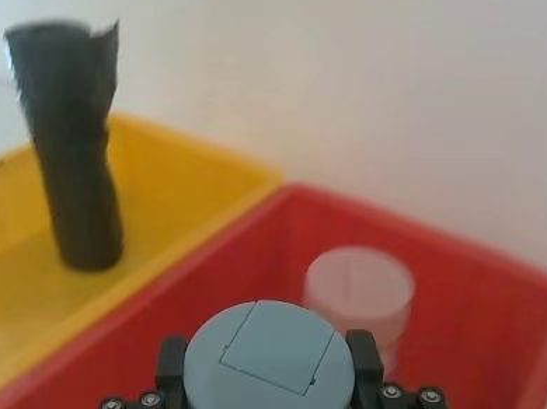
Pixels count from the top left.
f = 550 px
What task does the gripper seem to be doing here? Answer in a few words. Placing objects into bins
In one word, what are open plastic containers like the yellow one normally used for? Storage
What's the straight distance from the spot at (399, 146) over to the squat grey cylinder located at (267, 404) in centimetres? around 28.0 centimetres
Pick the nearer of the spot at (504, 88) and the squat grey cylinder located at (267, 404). the squat grey cylinder located at (267, 404)
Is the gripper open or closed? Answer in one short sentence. The gripper is closed on a round object.
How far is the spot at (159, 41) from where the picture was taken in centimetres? around 48.8 centimetres
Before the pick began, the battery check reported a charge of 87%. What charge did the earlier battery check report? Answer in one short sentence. The battery check reported a charge of 87%.
